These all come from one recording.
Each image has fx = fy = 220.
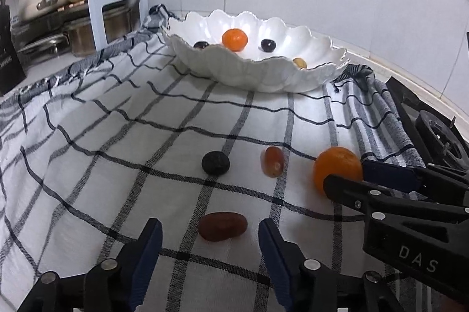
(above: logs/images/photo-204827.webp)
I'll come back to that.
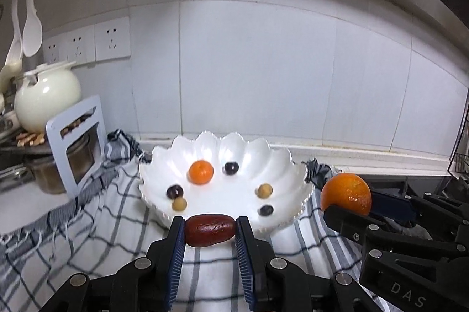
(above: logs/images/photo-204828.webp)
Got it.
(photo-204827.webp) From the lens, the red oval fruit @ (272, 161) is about 7 inches away.
